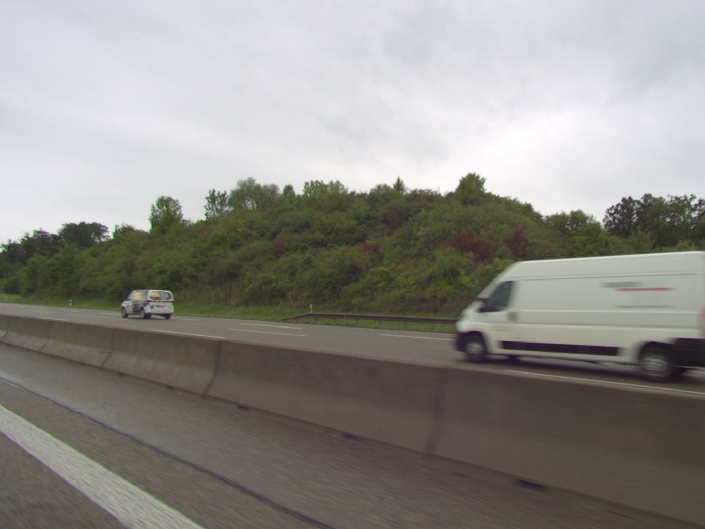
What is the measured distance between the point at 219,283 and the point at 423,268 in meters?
28.6

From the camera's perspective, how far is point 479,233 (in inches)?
1521

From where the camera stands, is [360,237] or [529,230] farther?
[360,237]

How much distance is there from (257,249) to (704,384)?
1920 inches

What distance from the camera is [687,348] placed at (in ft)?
29.0

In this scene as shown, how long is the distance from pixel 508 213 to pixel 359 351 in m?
30.6

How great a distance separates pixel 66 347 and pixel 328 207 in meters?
49.3

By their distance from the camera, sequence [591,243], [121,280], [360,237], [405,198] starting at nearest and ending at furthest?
[591,243] → [360,237] → [405,198] → [121,280]

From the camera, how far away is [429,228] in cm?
4014

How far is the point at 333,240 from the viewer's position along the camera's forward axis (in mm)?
49758

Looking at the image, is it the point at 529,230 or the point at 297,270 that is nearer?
the point at 529,230

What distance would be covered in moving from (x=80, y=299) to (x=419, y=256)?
6084 centimetres

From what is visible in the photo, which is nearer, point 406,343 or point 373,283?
point 406,343

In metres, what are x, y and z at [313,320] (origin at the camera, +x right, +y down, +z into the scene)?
(-2.62, 3.71, 35.39)

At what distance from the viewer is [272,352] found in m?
14.0

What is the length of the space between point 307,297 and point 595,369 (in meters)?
33.9

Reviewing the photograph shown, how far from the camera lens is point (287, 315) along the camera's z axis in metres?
41.4

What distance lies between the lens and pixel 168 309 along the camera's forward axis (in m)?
33.4

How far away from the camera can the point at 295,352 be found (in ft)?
46.1

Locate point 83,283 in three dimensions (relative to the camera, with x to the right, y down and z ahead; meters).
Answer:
(-40.15, 2.83, 81.45)

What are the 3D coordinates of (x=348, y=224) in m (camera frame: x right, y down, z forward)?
(-0.28, -3.76, 50.61)

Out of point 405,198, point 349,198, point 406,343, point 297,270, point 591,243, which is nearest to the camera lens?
point 406,343

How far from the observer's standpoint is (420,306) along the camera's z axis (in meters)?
33.3
